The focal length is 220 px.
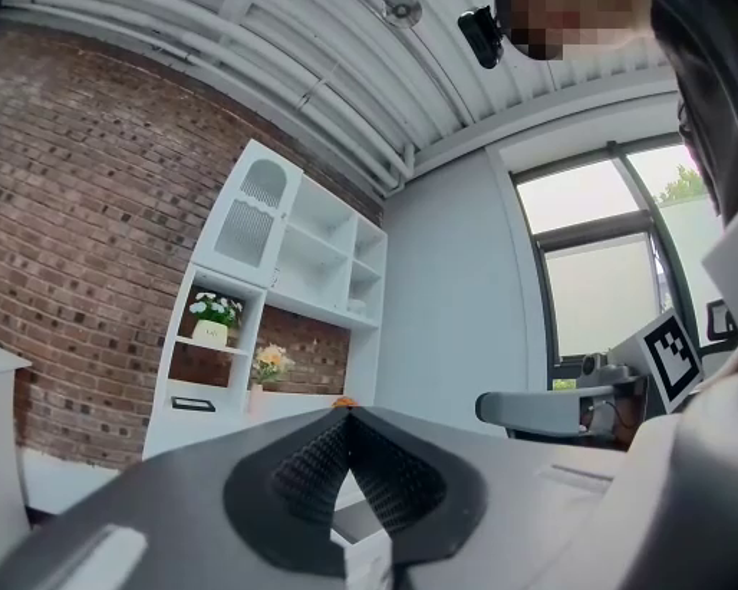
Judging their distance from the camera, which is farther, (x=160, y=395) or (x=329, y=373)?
(x=329, y=373)

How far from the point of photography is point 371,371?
3.930 ft

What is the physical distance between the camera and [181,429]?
396 mm

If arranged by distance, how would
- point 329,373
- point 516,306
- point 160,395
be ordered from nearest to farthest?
point 160,395 < point 516,306 < point 329,373

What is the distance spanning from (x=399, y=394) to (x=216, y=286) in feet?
4.07

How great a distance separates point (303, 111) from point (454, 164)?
1299 millimetres

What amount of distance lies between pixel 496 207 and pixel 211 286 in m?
1.72

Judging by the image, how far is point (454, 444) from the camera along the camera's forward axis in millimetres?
56

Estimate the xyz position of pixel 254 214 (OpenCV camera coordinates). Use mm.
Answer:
(-455, -331, 780)

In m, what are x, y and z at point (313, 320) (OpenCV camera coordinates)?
(-0.338, 0.158, 1.290)

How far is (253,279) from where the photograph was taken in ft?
2.42

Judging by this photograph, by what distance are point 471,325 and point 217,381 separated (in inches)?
54.38

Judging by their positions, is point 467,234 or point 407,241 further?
point 407,241

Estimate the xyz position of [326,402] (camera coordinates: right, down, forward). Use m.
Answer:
(-0.237, 0.624, 1.151)

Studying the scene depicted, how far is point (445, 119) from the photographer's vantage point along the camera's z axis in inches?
61.39

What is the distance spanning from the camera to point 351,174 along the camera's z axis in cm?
181.0

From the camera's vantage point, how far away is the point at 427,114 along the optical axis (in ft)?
4.95

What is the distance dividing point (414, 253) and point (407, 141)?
44.48 inches

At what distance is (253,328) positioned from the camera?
72.9 cm

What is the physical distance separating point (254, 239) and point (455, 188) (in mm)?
1571

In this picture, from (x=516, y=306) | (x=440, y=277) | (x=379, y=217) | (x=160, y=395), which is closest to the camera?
(x=160, y=395)

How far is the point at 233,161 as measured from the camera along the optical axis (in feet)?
3.35

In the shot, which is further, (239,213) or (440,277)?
(440,277)
